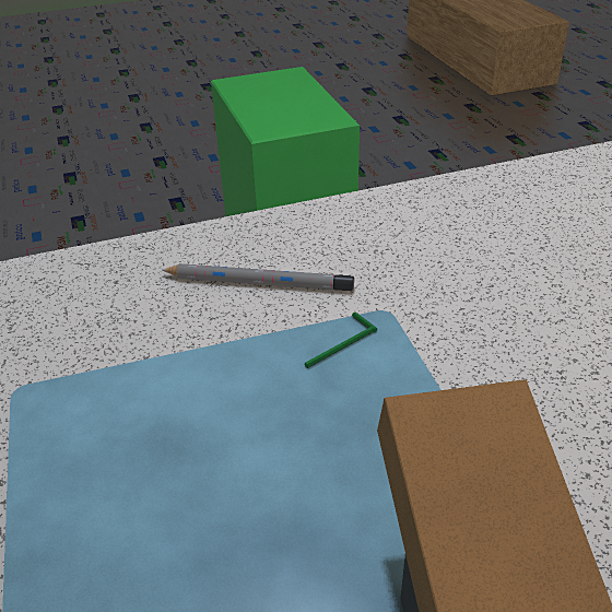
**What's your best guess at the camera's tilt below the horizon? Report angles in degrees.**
38

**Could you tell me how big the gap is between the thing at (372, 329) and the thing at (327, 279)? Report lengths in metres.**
0.026

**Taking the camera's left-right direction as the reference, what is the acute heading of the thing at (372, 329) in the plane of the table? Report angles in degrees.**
38

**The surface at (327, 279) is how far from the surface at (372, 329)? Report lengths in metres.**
0.059

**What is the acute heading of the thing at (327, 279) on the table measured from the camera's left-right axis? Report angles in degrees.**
9

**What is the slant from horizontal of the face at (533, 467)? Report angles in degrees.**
16

